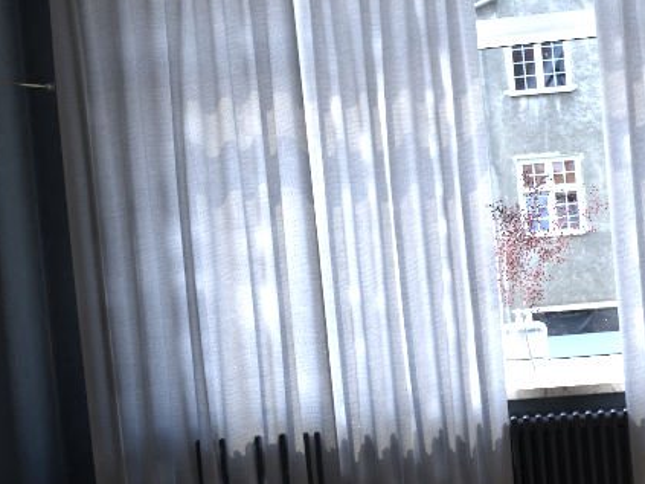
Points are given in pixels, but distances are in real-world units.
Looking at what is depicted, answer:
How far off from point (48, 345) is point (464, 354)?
1.68 meters

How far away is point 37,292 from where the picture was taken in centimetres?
537

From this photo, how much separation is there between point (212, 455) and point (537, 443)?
1226 millimetres

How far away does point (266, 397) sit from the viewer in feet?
16.7

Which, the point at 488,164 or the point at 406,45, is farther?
the point at 488,164

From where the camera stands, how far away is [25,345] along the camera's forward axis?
5214mm

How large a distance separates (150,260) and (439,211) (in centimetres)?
113

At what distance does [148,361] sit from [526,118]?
174cm

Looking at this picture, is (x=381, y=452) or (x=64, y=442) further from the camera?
(x=64, y=442)

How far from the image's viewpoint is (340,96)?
4994 mm

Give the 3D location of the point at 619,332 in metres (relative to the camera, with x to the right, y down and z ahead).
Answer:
(1.17, 0.35, 5.23)

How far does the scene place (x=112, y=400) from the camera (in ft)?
17.1

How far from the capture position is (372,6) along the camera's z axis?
16.4 feet

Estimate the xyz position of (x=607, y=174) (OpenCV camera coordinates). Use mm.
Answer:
(1036, -244, 4858)

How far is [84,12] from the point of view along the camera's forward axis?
525 centimetres

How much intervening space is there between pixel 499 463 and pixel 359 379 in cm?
61

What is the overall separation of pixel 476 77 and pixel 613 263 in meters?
0.94

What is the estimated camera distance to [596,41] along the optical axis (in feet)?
15.9

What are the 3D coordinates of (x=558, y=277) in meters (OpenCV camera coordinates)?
(0.93, 0.14, 5.27)

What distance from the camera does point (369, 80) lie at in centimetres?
496
